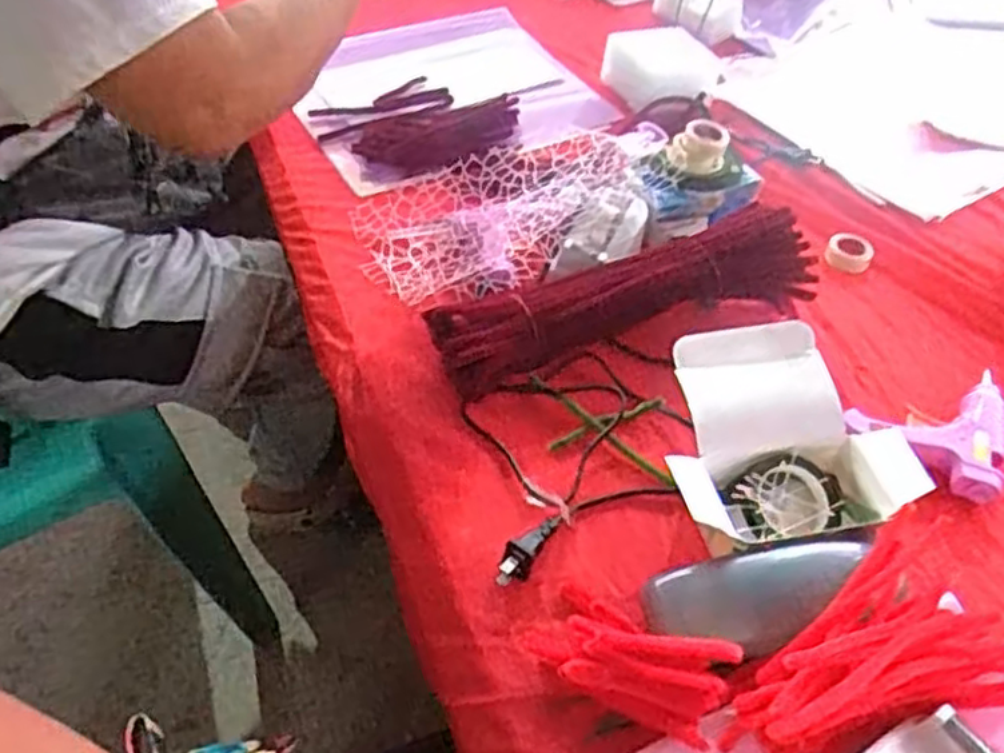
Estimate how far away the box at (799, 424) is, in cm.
55.7
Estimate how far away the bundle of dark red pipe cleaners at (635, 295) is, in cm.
64.3
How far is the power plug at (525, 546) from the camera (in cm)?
52.7
